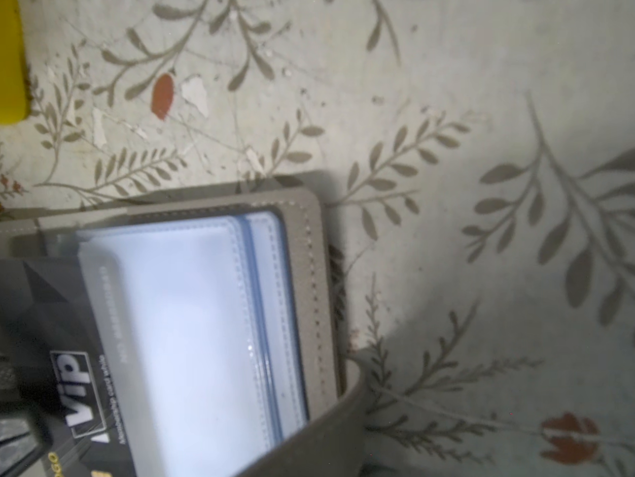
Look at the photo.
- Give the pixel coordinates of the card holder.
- x=312, y=275
